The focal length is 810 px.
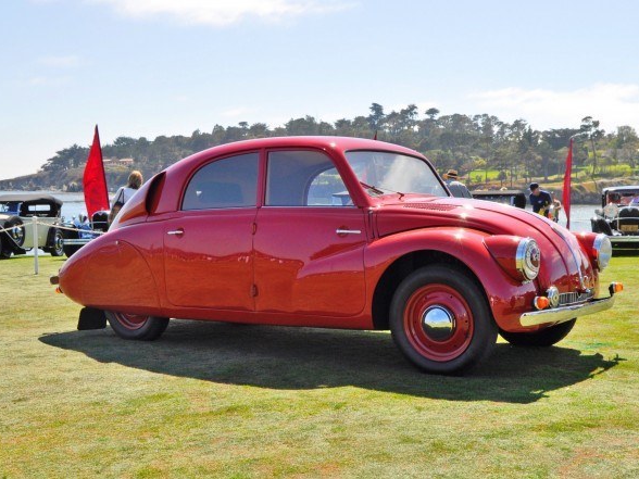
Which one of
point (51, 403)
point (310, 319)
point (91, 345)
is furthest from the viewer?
point (91, 345)

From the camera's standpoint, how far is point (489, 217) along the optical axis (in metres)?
5.20

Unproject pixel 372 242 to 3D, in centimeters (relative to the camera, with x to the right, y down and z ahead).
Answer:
(35, 2, 534)

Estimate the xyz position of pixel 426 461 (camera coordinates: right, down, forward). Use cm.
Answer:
(44, 92, 335)

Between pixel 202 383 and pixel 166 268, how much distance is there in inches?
59.5

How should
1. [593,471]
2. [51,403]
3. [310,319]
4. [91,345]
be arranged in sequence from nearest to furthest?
[593,471] → [51,403] → [310,319] → [91,345]

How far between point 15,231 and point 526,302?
774 inches

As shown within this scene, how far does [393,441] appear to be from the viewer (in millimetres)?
3654

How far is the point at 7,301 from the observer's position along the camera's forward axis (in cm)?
1029

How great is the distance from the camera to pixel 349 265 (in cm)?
538

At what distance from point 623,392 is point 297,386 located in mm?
1898

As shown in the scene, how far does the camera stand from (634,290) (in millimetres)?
9887

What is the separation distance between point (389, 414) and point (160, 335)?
10.5 feet

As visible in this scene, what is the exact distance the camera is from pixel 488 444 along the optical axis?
3.56 metres

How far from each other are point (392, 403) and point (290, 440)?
827 mm

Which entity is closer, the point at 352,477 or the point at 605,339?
the point at 352,477

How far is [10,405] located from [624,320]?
207 inches

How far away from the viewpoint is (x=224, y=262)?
19.7 ft

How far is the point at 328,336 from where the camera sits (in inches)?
273

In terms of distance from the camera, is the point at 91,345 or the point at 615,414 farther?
the point at 91,345

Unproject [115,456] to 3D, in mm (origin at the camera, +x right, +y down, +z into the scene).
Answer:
(-890, 950, 3568)

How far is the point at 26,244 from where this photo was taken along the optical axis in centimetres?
2217

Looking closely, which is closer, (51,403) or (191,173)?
(51,403)
